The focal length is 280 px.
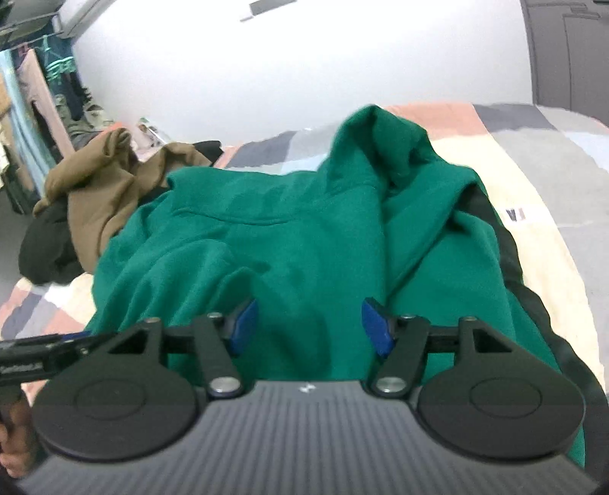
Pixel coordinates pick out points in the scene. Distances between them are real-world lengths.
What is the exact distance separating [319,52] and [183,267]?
1511 mm

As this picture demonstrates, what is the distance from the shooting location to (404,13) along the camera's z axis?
1.058 metres

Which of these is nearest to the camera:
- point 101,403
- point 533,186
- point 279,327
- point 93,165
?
point 101,403

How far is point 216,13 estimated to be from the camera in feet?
3.902

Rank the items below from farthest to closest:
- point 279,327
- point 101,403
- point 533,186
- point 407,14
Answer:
point 407,14
point 533,186
point 279,327
point 101,403

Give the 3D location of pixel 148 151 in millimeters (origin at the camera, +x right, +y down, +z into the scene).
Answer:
(-1076, -562, 1607)

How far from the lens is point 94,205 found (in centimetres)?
47.9

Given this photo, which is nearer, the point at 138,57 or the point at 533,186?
the point at 533,186

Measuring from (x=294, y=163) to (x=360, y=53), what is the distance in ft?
3.774

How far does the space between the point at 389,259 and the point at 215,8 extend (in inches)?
68.43

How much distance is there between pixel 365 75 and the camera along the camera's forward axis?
1340mm

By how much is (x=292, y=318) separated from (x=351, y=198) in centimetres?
12.6

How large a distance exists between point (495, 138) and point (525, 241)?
26.1 cm

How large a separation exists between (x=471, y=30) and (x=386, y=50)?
1.686ft

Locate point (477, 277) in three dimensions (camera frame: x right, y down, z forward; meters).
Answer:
(0.126, 0.032, 0.182)

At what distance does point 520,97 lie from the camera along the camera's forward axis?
1144 mm

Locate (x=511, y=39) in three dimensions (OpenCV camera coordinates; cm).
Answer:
(112.1, -108.0, 94.7)

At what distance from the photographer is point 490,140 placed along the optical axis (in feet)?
1.268

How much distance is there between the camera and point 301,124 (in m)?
1.606

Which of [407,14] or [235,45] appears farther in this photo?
[235,45]

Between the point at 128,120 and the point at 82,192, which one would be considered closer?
the point at 82,192

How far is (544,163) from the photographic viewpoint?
11.80 inches

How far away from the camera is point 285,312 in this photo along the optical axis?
0.197 meters
